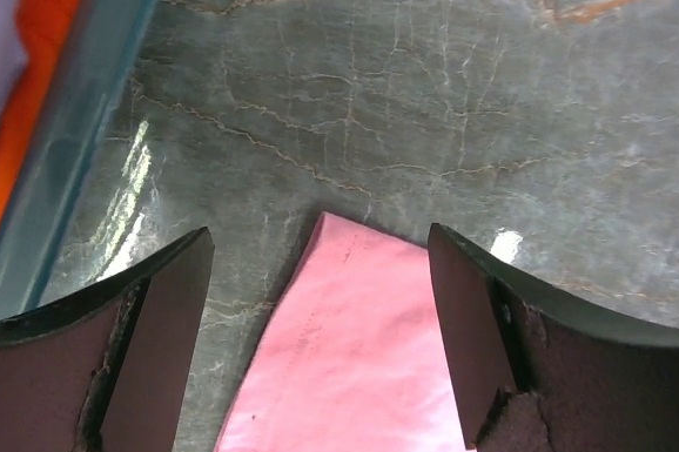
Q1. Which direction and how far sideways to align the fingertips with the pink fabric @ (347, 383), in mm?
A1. 11 right

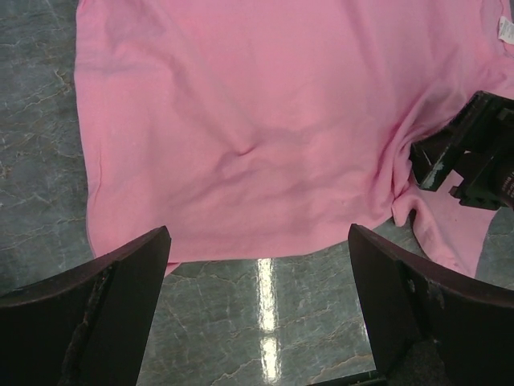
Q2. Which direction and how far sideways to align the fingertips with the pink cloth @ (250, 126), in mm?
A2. 9 left

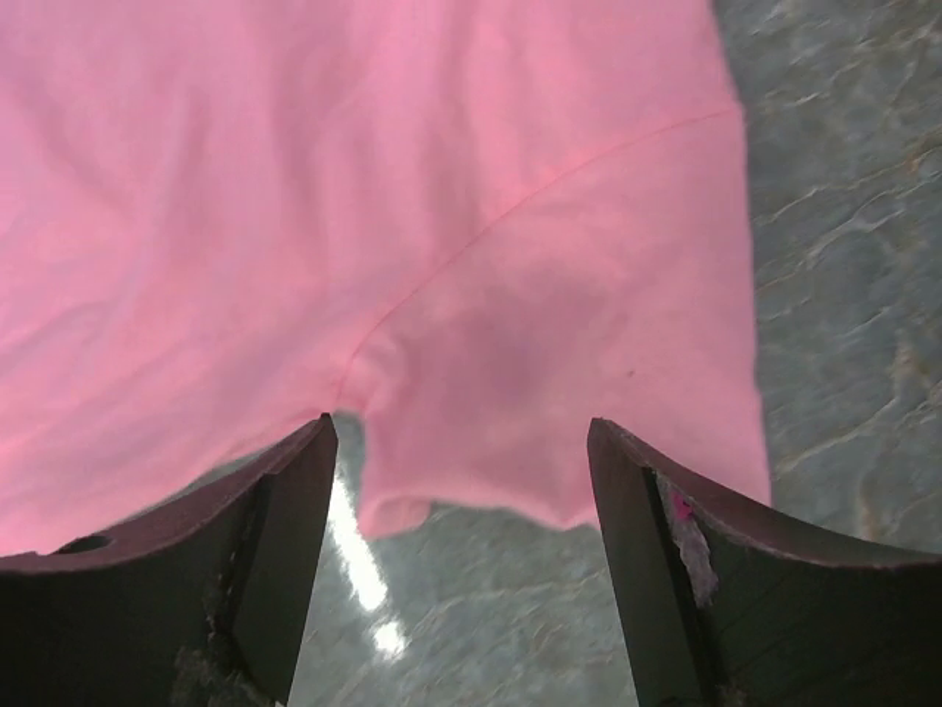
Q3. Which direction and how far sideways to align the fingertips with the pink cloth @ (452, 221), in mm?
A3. 4 left

